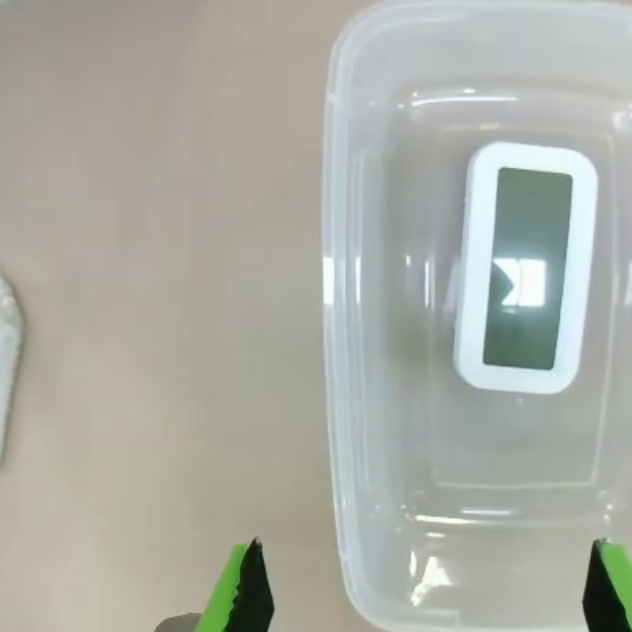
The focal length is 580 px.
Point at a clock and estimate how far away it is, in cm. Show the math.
Position in the image: (525, 266)
Edge pixels: (516, 390), (535, 146)
Span in pixels = √((535 − 516)² + (390 − 146)²) = 245 px
Actual span ≈ 13.5 cm
Depth = focal length × actual span / span in pixels = 580 × 13.5 / 245 = 32.0 cm
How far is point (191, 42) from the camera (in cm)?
31.9
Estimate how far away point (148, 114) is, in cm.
33.4
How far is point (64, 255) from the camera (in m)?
0.363
